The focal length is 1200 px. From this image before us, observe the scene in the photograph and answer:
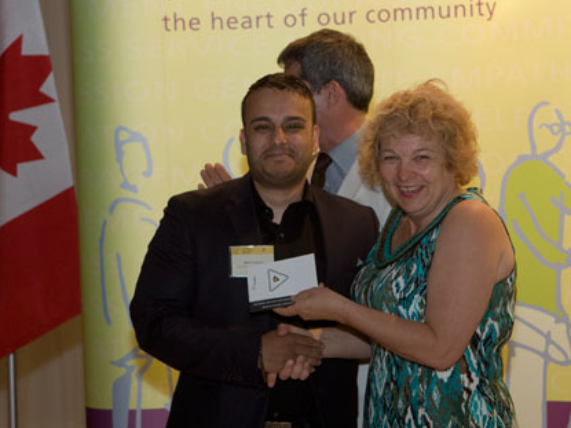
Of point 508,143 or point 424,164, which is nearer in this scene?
point 424,164

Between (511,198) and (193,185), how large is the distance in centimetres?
103

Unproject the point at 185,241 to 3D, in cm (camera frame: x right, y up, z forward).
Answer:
(-21, -6, 246)

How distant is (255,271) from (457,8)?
178 centimetres

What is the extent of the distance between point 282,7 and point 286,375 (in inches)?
72.1

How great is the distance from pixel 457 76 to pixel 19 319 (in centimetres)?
166

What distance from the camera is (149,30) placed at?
152 inches

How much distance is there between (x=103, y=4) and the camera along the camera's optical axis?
3.84 meters

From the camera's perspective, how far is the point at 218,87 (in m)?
3.90

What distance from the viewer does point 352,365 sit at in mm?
2562

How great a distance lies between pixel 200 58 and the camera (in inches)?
153

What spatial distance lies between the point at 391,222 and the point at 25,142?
6.16 feet

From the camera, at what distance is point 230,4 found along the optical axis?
3888 millimetres

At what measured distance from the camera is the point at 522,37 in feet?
12.4

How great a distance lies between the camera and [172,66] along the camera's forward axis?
388 cm

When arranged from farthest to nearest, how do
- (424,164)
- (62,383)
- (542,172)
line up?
(62,383) > (542,172) > (424,164)

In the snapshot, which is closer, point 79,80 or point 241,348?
point 241,348

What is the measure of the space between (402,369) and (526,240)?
159 centimetres

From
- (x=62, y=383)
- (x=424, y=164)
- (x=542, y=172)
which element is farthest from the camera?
(x=62, y=383)

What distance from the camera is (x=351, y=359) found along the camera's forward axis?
2.52 m

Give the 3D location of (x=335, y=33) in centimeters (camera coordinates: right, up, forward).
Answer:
(14, 51, 340)

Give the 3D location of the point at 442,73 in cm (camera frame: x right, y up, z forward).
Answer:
(51, 45, 386)
